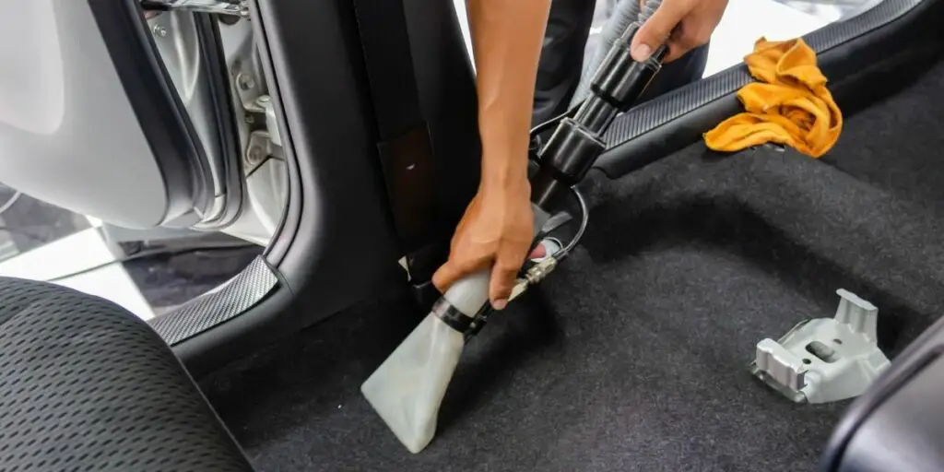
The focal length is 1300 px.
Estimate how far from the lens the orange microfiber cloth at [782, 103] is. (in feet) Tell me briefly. About 4.7 ft.
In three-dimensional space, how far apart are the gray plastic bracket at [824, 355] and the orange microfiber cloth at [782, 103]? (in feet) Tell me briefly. Looks like 1.0 ft.
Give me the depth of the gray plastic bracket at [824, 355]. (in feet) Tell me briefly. Roughly 4.2 ft.
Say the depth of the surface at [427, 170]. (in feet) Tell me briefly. I'd estimate 3.8 ft.
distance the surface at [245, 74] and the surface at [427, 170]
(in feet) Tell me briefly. Best guess: 0.6 ft.
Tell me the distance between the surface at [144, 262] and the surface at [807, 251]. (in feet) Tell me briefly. That's roughly 2.6 ft.
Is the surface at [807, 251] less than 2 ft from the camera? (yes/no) No
